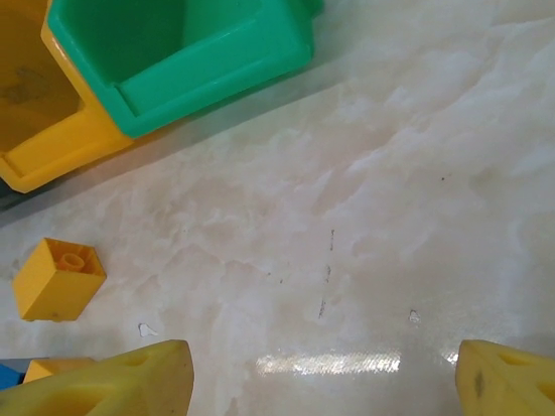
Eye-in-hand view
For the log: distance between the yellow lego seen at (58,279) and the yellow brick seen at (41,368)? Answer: 4.9 centimeters
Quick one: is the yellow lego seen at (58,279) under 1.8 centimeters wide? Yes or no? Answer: No
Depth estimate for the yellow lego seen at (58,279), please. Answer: 23.0 centimeters
